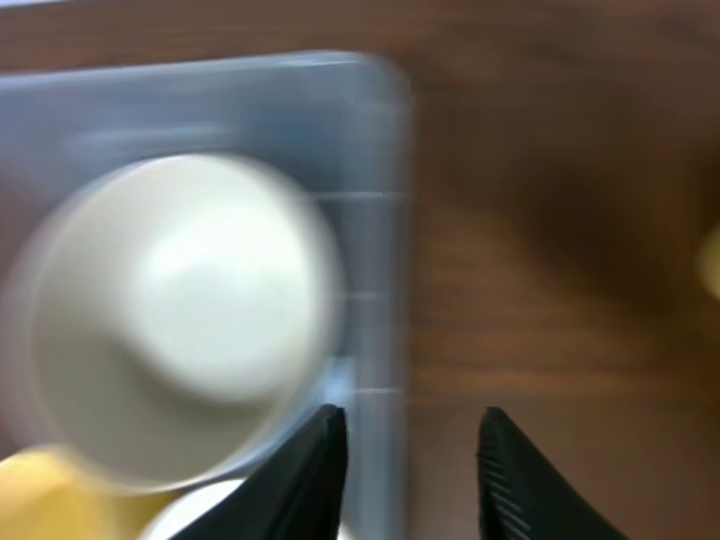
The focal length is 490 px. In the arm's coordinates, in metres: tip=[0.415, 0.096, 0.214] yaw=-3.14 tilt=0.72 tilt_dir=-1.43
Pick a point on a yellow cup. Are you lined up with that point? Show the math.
Yellow cup: at (29, 500)
Where the gripper would land if lowered straight down: (449, 423)
Gap right in the image ≈ -0.208 m
Gap up in the image ≈ -0.040 m
Image right, in the arm's axes = (cos(yaw), sin(yaw)) = (cos(-3.14), sin(-3.14)) = (-1.000, -0.002)
Image up, in the arm's axes = (-sin(yaw), cos(yaw)) = (0.002, -1.000)
Move = gap right × image right + gap up × image up = -0.208 × (-1.000, -0.002) + (-0.040) × (0.002, -1.000) = (0.208, 0.040) m
New position = tip + move = (0.415, 0.096) + (0.208, 0.040) = (0.623, 0.136) m
Length of the move = √(0.208² + 0.040²) = 0.212 m
Lined up (within 0.02 m)? 0.212 ≥ 0.02, so no
